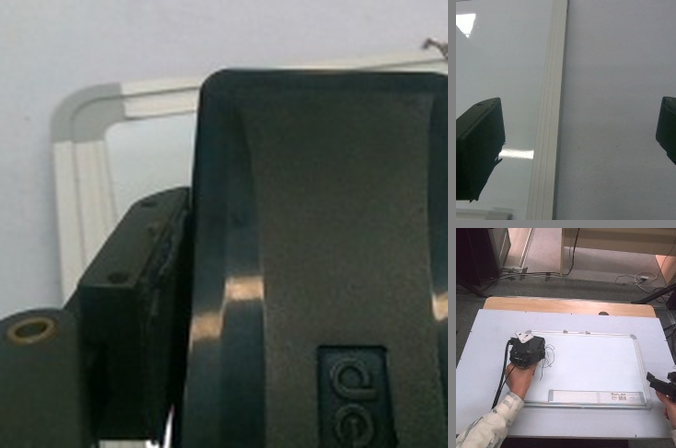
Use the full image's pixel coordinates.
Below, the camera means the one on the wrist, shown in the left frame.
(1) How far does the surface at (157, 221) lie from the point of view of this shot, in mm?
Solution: 86 mm
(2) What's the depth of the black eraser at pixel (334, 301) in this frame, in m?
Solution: 0.075 m
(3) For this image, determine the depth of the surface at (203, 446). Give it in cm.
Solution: 6.9 cm
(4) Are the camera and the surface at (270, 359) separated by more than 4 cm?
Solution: Yes
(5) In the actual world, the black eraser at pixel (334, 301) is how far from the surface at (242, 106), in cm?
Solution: 3.6 cm
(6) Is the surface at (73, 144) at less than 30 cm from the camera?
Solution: Yes
